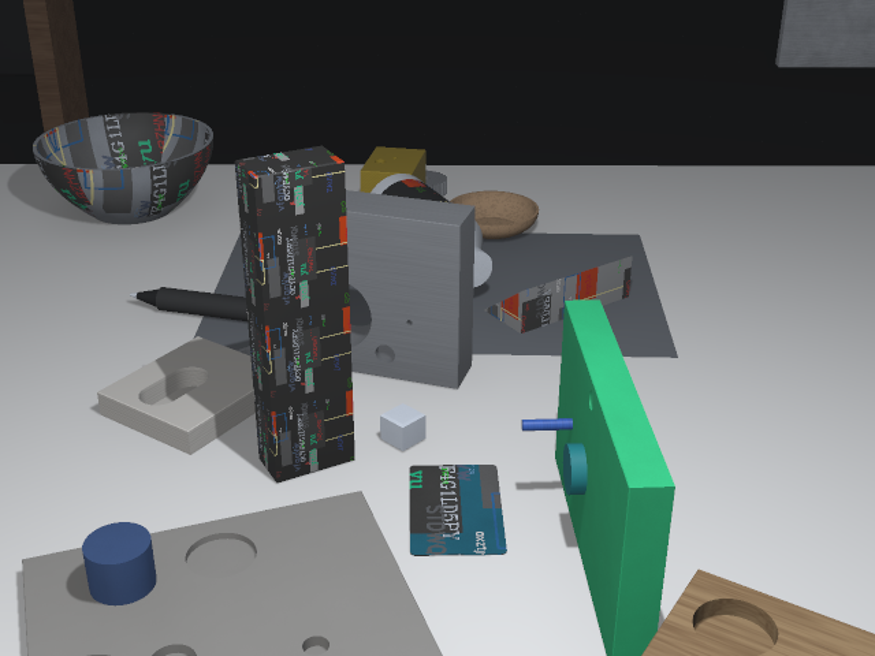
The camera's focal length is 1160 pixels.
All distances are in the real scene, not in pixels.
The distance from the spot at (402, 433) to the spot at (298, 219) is 16.5 cm.
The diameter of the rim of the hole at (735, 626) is 3.7 cm.
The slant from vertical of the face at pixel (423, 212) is 90°.
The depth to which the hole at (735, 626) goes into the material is 1.0 cm.
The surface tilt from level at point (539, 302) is 90°.
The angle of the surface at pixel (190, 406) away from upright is 90°.
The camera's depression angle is 28°.
